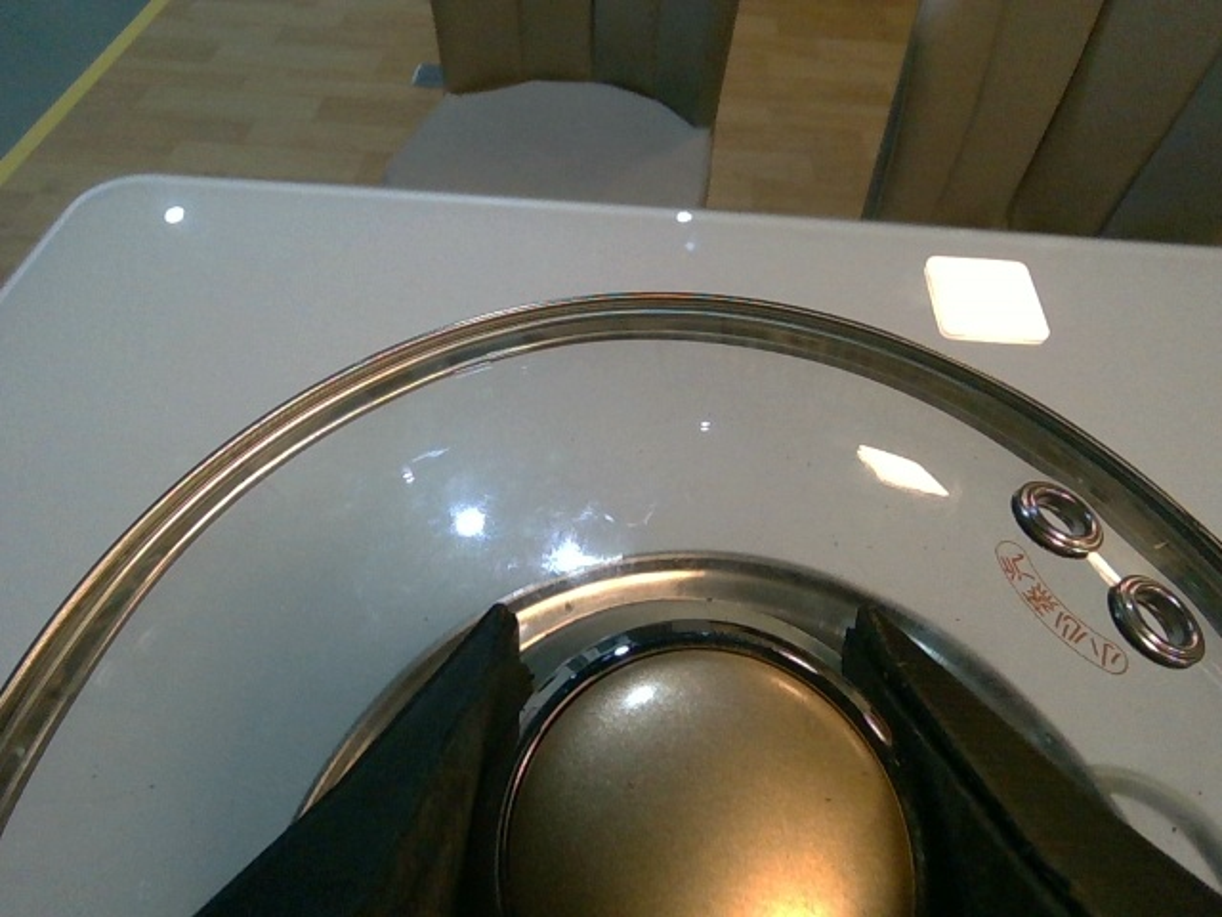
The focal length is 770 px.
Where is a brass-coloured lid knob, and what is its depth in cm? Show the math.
Location: (711, 824)
Opposite edges: (520, 783), (890, 783)
Size in pixels = 890 − 520 = 370 px
True size ≈ 3.9 cm
Distance = focal length × true size / size in pixels = 770 × 3.9 / 370 = 8.1 cm
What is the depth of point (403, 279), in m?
0.541
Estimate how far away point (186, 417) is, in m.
0.465
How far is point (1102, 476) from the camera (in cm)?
15.8
